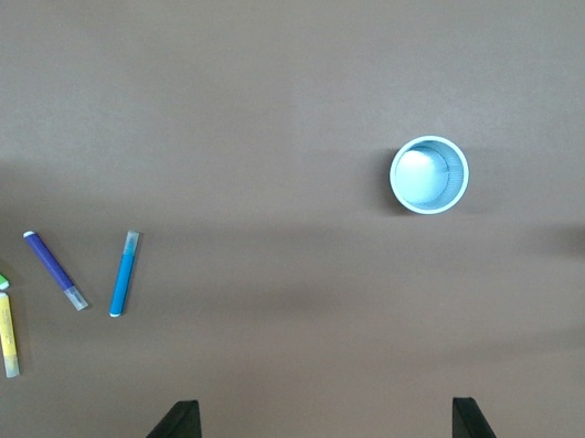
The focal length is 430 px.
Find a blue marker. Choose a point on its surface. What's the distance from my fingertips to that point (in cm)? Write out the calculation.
Where the fingertips would meet: at (327, 406), depth ~ 16.4 cm
Blue marker: at (33, 238), depth ~ 60.1 cm
Ahead = object depth - fingertip depth = 60.1 - 16.4 = 43.7 cm
Right of the fingertips ~ -44.7 cm
Down from the fingertips ~ -7.7 cm
Straight-line distance = sqrt(ahead**2 + right**2 + down**2) = sqrt(43.7**2 + (-44.7)**2 + (-7.7)**2) = 63.0 cm
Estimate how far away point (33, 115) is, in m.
0.579
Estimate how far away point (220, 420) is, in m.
0.665
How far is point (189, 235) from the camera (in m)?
0.608
